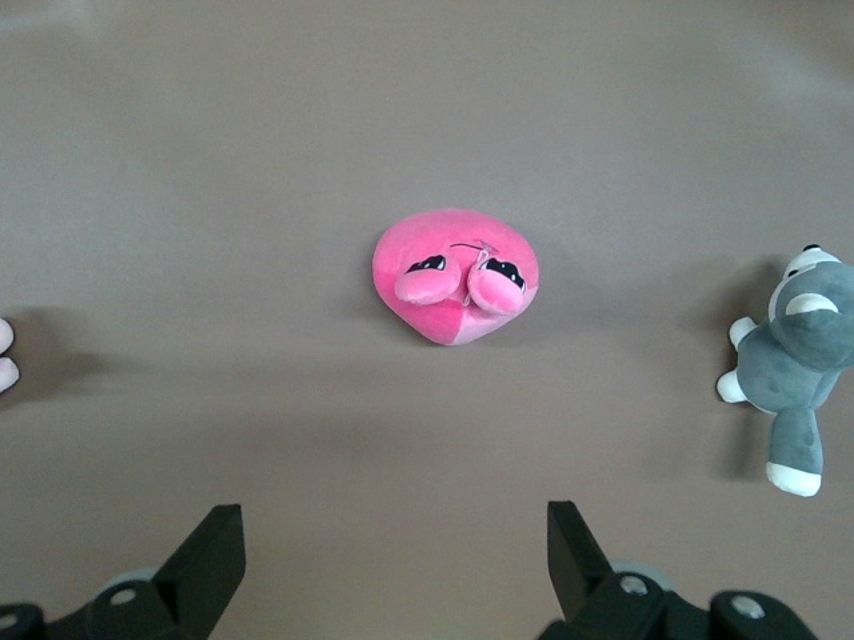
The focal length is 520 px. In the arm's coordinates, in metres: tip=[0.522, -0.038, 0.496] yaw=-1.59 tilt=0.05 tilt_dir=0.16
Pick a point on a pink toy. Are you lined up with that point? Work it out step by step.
Pink toy: at (457, 272)
Spot straight below the gripper: (422, 344)
Gap right in the picture ≈ 0.035 m
Gap up in the picture ≈ 0.085 m
Picture right, in the arm's axes = (cos(yaw), sin(yaw)) = (cos(-1.59), sin(-1.59)) = (-0.019, -1.000)
Picture up, in the arm's axes = (-sin(yaw), cos(yaw)) = (1.000, -0.019)
Move = gap right · picture right + gap up · picture up = 0.035 · (-0.019, -1.000) + 0.085 · (1.000, -0.019) = (0.084, -0.037) m
New position = tip + move = (0.522, -0.038) + (0.084, -0.037) = (0.606, -0.075) m
Length of the move = √(0.084² + (-0.037)²) = 0.092 m
Lined up (within 0.02 m)? 0.092 ≥ 0.02, so no
